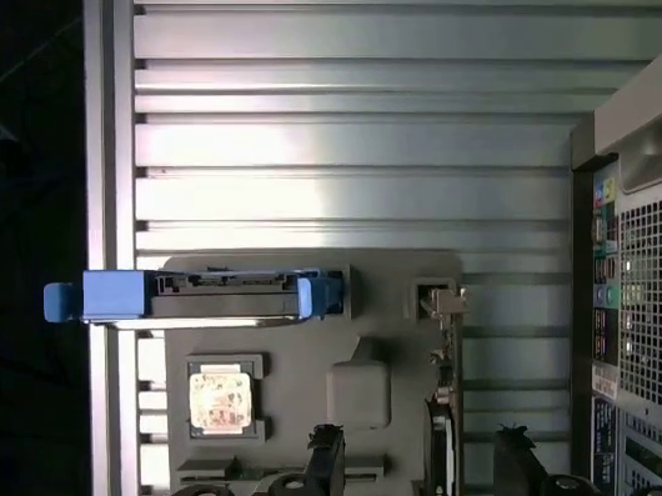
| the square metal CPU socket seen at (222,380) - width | 4.9 cm |
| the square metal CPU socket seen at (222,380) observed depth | 34.6 cm |
